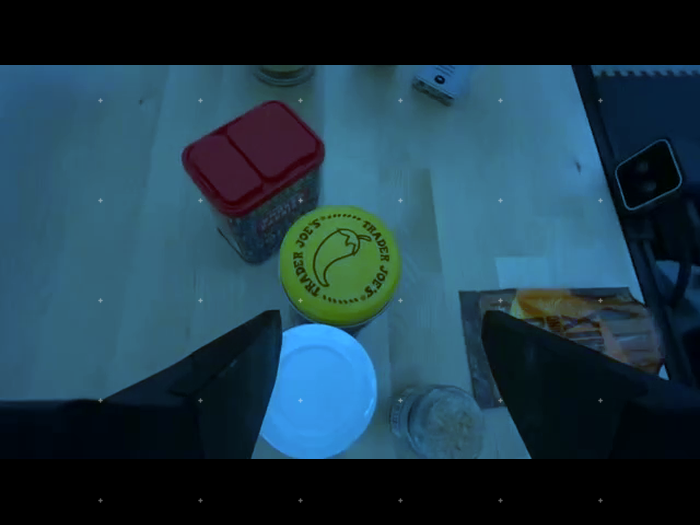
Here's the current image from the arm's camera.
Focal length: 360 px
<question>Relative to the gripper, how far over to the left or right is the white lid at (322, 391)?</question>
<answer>0.021 m to the left</answer>
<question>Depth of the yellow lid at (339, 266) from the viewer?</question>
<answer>0.137 m</answer>
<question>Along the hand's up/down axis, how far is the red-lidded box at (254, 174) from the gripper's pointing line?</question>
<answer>0.038 m up</answer>
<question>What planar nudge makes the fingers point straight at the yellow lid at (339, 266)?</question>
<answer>0.015 m to the left, 0.008 m up</answer>
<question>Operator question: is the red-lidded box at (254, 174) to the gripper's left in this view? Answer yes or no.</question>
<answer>Yes</answer>
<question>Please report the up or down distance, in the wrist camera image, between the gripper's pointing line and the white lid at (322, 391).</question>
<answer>0.027 m down</answer>
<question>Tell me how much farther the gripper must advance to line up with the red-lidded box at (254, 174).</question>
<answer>0.083 m</answer>
